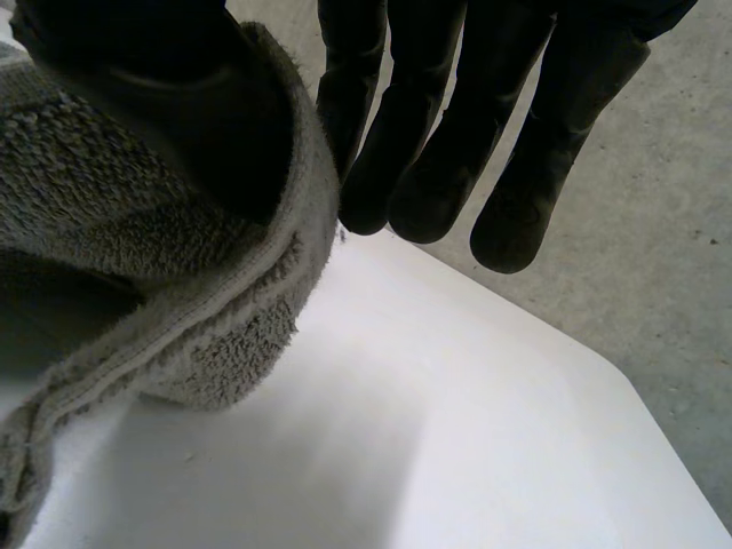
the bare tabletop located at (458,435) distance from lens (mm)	272
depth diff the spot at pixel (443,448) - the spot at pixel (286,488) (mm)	75
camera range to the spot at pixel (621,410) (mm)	478
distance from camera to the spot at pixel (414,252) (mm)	655
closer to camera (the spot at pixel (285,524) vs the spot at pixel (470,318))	spot at pixel (285,524)
